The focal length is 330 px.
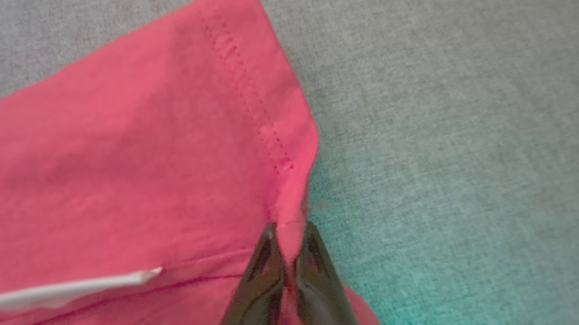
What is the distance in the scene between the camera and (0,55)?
13.1cm

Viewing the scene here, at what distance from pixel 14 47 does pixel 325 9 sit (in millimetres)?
125

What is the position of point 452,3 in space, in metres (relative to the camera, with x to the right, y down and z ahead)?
(0.063, -0.061, 0.133)

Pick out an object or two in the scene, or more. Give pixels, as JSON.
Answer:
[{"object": "white label", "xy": [66, 291]}, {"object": "garment", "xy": [92, 190]}]

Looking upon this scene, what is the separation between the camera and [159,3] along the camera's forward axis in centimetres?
13.3

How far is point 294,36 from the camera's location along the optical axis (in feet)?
0.433

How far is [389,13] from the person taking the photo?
0.134 m

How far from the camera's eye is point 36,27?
0.135 metres

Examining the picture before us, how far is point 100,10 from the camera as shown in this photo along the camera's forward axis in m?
0.134

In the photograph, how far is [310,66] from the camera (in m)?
0.127

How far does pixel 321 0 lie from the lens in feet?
0.449

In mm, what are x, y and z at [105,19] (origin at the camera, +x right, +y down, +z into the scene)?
(-72, -56, 133)
